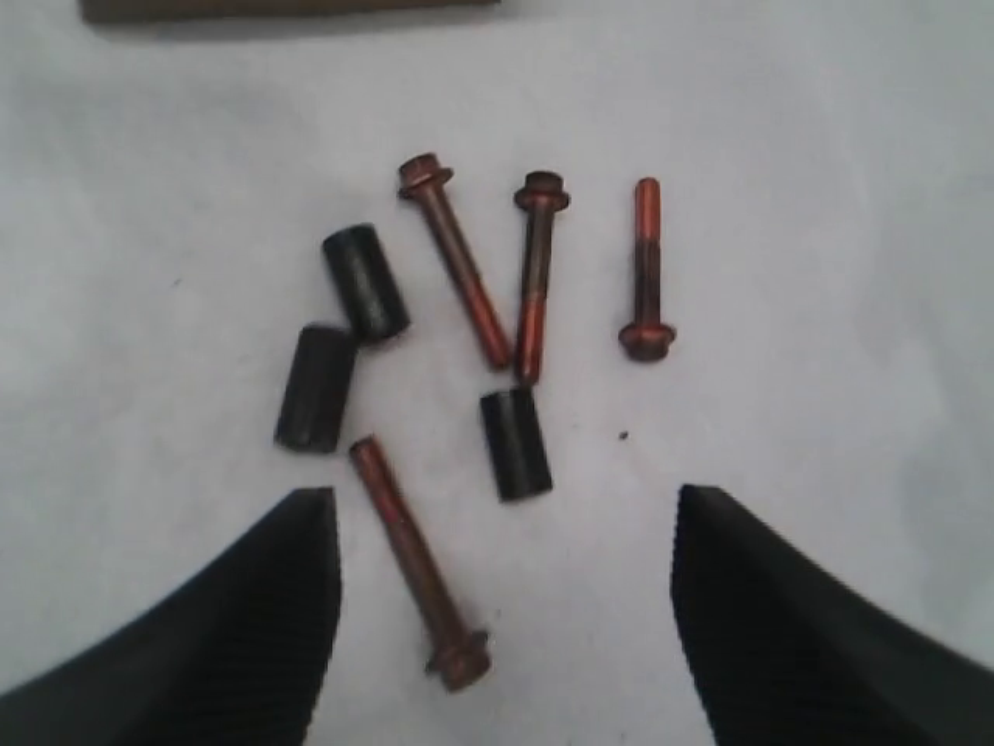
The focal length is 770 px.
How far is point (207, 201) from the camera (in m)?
0.212
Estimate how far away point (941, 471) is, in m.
0.289
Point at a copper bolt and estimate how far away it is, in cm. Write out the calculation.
Location: (460, 659)
Edges: (391, 468), (469, 685)
Span in pixels = √((469 - 391)² + (685 - 468)²) = 231 px
Real span ≈ 5.8 cm
Distance = focal length × real span / span in pixels = 770 × 5.8 / 231 = 19.3 cm
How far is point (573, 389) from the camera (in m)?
0.239
